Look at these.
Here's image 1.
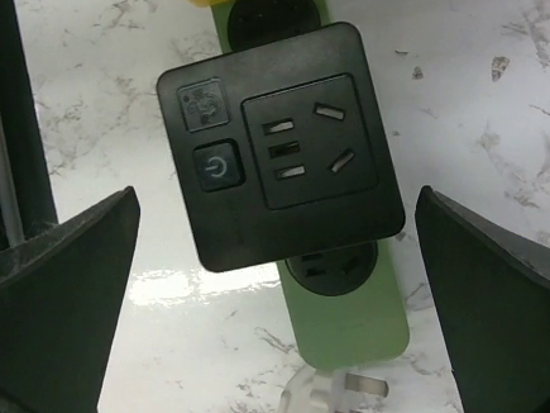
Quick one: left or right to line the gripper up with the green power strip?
Right.

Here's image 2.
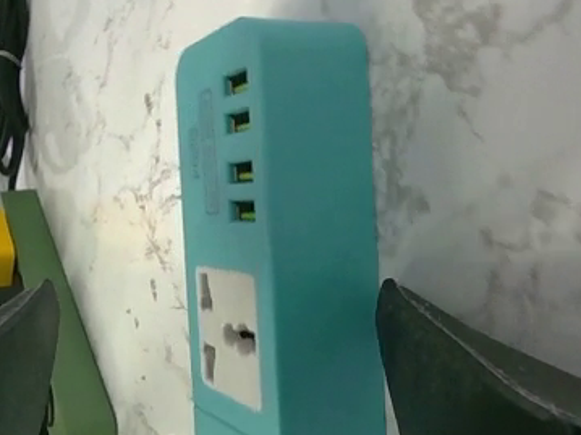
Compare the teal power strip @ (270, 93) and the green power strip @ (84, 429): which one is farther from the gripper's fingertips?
The green power strip.

